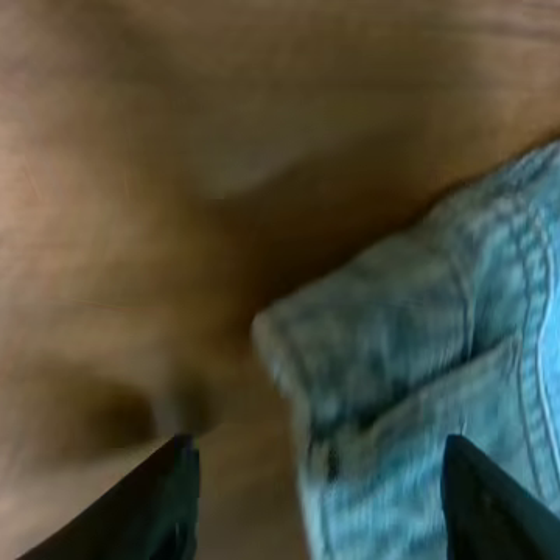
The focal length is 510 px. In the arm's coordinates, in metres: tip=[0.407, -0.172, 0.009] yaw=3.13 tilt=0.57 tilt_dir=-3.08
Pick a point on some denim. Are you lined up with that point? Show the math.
Denim: pixel (518, 329)
Where the gripper would land: (288, 423)
Error right in the picture ≈ 0.066 m
Error up in the picture ≈ 0.006 m
Picture right, in the arm's axes = (cos(yaw), sin(yaw)) = (cos(3.13), sin(3.13)) = (-1.000, 0.012)
Picture up, in the arm's axes = (-sin(yaw), cos(yaw)) = (-0.012, -1.000)
Move = error right * picture right + error up * picture up = 0.066 * (-1.000, 0.012) + 0.006 * (-0.012, -1.000) = (-0.066, -0.005) m
New position = tip + move = (0.407, -0.172) + (-0.066, -0.005) = (0.341, -0.177) m
Length of the move = sqrt((-0.066)^2 + (-0.005)^2) = 0.066 m
Lined up (within 0.02 m)? 0.066 >= 0.02, so no
